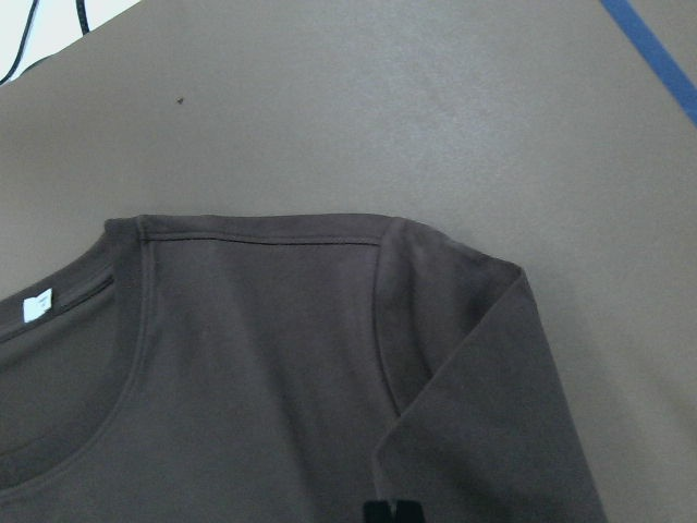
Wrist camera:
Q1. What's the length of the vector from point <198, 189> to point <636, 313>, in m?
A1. about 0.217 m

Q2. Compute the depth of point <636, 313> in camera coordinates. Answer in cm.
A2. about 20.8 cm

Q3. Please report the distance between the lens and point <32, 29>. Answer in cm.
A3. about 46.9 cm

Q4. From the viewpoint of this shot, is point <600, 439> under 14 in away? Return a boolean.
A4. true

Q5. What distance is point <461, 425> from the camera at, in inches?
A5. about 7.3 in

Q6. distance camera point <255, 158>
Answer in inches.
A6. about 10.5 in

